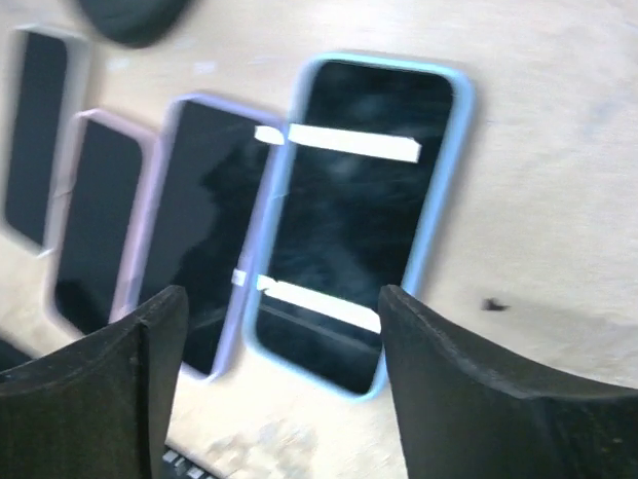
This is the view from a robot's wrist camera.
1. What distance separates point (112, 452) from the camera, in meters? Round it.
0.08 m
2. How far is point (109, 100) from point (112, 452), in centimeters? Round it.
25 cm
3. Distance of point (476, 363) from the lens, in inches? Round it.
3 in
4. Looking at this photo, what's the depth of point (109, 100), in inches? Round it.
11 in
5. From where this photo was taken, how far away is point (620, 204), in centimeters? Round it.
17 cm
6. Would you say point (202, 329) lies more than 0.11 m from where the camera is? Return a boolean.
true
